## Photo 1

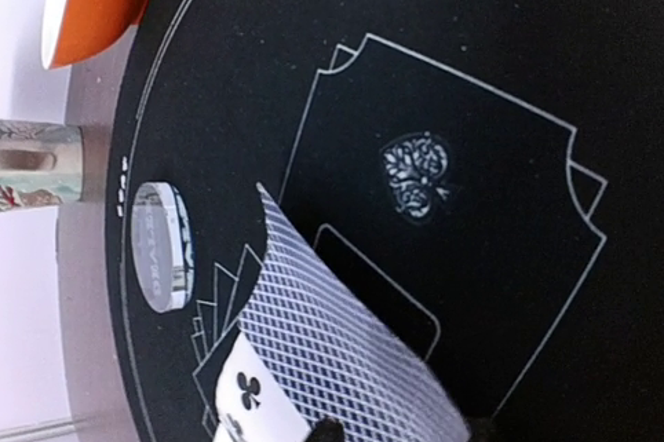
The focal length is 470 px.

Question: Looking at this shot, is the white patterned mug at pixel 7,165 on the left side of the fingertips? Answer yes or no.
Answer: yes

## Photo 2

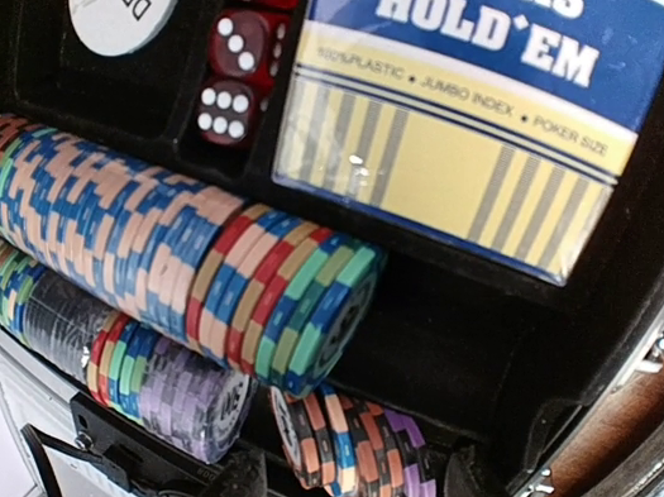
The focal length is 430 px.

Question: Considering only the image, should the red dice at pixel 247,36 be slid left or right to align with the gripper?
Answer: right

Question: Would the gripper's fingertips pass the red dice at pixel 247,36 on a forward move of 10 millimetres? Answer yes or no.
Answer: no

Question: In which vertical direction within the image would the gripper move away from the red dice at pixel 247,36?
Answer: down

